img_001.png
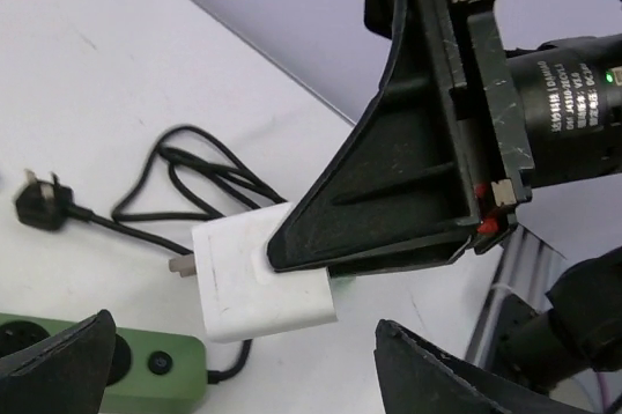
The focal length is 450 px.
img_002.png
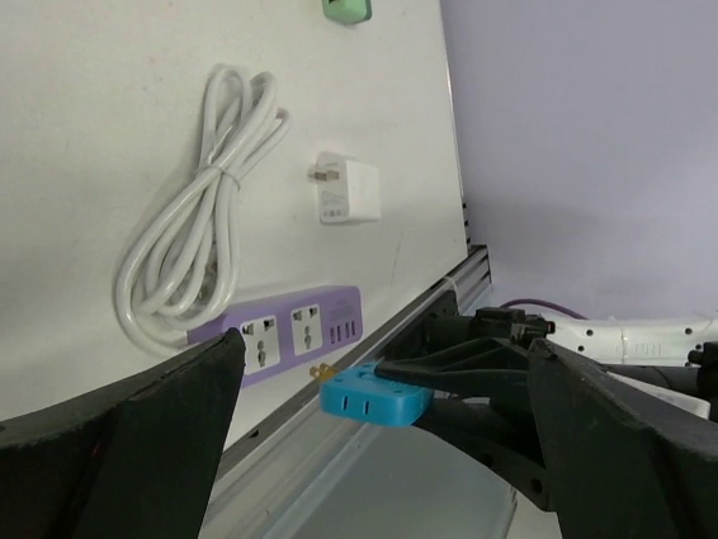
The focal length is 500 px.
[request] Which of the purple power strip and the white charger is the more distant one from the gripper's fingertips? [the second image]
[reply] the white charger
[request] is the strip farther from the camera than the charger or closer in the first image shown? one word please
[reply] farther
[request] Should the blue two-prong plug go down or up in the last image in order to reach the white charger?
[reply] up
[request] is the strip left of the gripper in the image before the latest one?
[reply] yes
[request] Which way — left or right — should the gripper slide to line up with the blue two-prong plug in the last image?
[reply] left
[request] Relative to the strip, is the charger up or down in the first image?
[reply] up
